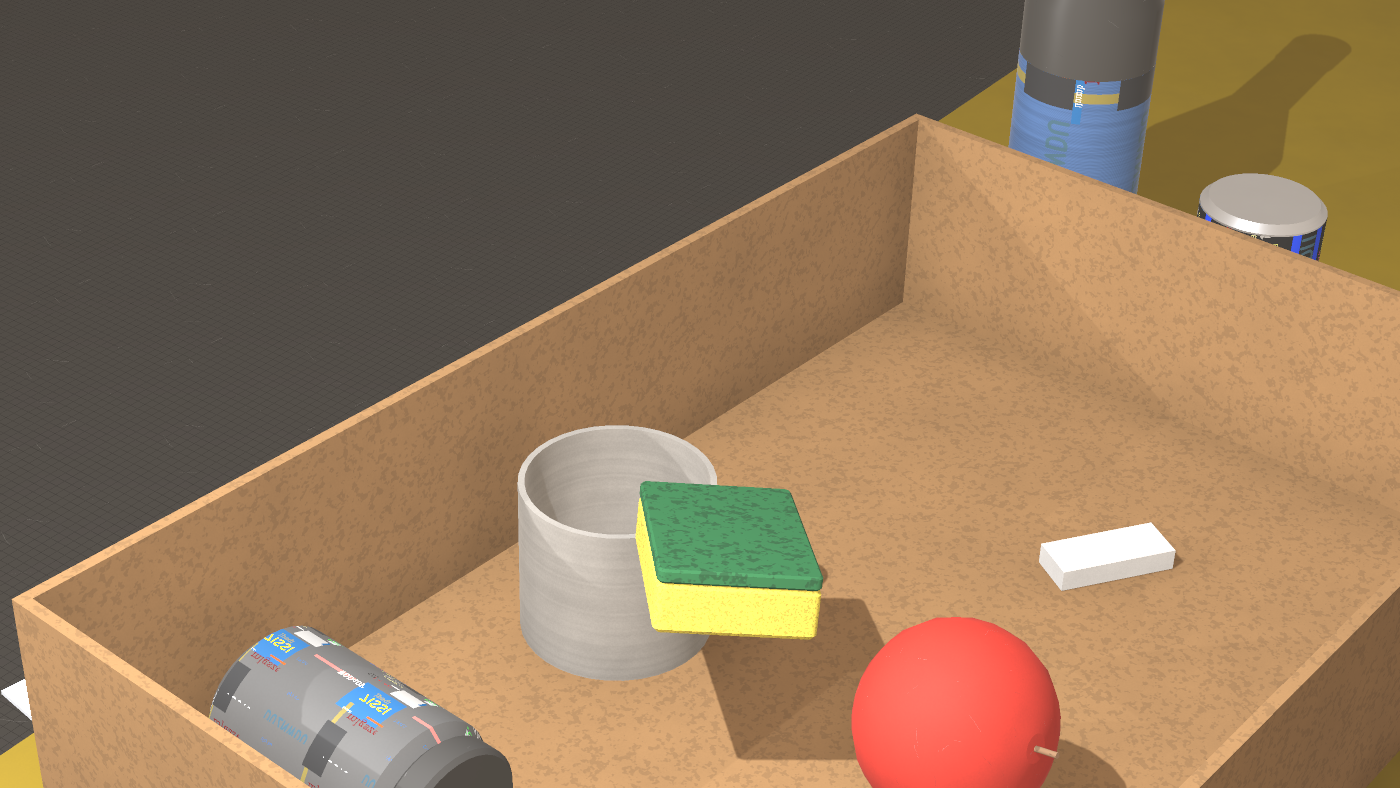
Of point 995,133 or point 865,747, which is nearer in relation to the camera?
point 865,747

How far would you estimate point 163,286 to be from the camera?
2.753 metres

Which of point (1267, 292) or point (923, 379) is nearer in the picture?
point (1267, 292)

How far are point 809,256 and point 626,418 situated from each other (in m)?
0.152

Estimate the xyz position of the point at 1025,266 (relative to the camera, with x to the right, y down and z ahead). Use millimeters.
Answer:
(180, -70, 1264)

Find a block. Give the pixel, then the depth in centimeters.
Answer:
(1106,556), 110.7 centimeters

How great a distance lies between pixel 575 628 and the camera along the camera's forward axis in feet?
3.364

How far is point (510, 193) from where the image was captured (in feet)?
9.782

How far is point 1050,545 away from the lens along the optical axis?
1.114 metres

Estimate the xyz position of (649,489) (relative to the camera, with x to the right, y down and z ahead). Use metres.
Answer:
(-0.022, 0.041, 0.978)

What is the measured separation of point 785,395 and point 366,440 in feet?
1.008

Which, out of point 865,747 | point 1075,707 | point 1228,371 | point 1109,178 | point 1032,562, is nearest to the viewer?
point 865,747

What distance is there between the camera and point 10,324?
8.757ft

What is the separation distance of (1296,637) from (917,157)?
1.178 ft

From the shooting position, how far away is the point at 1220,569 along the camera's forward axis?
1.122 meters

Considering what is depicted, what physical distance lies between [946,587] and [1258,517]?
0.177m

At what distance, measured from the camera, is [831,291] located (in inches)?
49.91

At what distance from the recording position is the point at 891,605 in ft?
3.576

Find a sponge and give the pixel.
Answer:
(727, 561)
